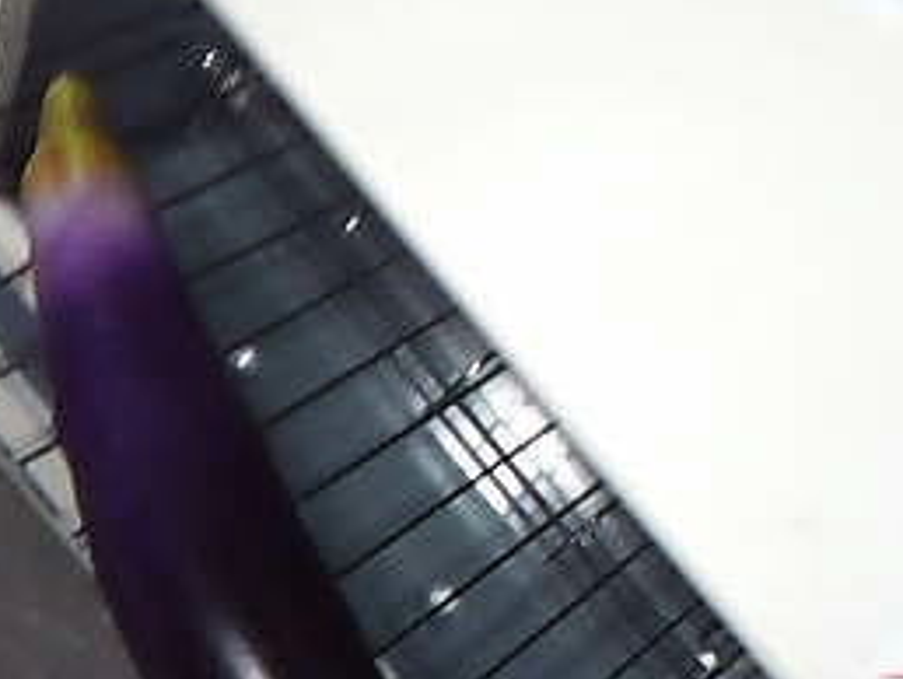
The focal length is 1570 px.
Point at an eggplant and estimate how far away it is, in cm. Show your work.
Position in the image: (190, 498)
Edge pixels: (81, 509), (254, 423)
Span in the image = √((254 - 81)² + (509 - 423)²) = 193 px
True span ≈ 4.4 cm
Distance = focal length · true span / span in the image = 1570 · 4.4 / 193 = 35.8 cm
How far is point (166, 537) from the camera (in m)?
0.35
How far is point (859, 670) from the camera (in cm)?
32.3
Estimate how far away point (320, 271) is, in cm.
51.7
